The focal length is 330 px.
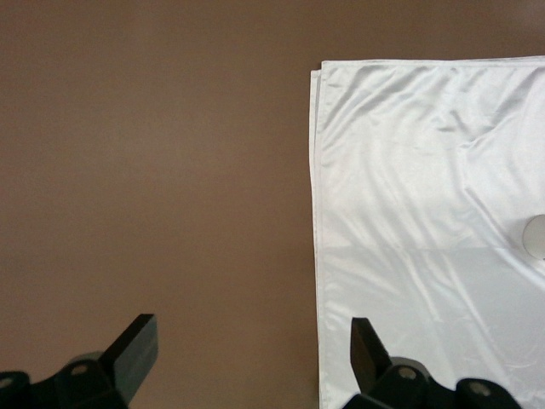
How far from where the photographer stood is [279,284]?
24.87 inches

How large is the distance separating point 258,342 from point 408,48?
2.009 feet

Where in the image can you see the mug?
(536, 238)

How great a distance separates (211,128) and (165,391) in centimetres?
52.3

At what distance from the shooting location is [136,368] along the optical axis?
0.129 m

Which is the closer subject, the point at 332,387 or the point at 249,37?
the point at 249,37

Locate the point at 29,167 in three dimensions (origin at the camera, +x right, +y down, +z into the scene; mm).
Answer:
(-451, -75, 600)

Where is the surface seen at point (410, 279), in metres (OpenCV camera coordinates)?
(0.261, 0.138, 0.632)

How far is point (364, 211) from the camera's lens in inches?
24.30

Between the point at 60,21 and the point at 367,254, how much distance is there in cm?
69.2

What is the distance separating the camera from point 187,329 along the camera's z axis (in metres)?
0.638

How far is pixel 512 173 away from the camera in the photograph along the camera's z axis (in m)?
0.611

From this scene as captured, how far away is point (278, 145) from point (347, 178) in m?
0.140

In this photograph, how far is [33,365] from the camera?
642 millimetres

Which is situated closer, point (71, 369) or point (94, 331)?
point (71, 369)

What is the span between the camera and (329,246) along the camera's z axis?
2.046ft

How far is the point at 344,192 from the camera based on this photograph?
0.613 m

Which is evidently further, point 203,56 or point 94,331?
point 94,331
